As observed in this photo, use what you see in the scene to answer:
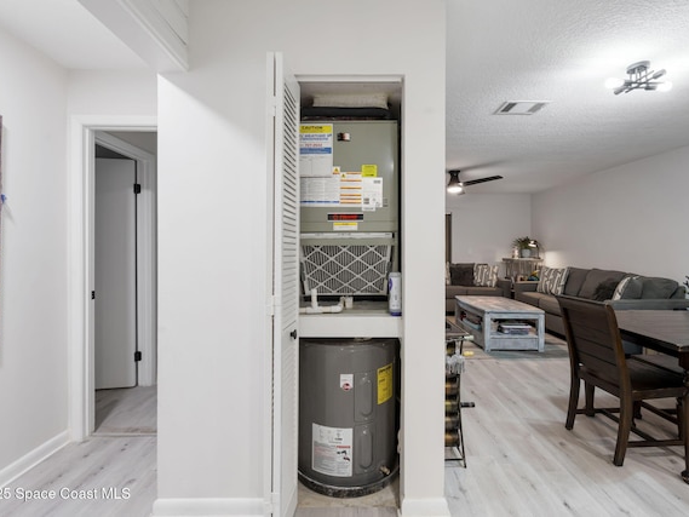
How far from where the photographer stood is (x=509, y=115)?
340 cm

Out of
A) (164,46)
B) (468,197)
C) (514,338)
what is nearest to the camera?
(164,46)

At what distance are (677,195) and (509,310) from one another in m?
2.45

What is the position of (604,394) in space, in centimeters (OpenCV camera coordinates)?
(232, 120, 325)

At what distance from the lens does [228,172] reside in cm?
172

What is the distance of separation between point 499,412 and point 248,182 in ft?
8.21

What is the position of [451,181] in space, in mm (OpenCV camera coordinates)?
(1663, -1204, 5740)

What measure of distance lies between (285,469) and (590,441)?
205 centimetres

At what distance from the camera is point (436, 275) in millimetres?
1673

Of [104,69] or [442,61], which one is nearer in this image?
[442,61]

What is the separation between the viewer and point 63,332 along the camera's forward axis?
95.3 inches

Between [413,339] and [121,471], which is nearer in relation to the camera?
[413,339]

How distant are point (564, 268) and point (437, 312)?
573 cm

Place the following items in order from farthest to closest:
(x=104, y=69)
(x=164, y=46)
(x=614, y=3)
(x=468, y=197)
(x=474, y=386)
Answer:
(x=468, y=197), (x=474, y=386), (x=104, y=69), (x=614, y=3), (x=164, y=46)

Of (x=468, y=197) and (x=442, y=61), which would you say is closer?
(x=442, y=61)

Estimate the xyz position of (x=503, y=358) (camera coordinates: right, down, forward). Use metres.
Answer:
(1.82, 1.15, 4.22)

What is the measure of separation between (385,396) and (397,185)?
41.6 inches

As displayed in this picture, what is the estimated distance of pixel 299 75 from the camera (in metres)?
1.69

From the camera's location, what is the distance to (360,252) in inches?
75.7

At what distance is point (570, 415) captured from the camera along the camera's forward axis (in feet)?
8.21

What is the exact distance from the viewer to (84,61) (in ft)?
7.59

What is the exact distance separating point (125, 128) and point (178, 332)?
60.2 inches

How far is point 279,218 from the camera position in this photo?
139 cm
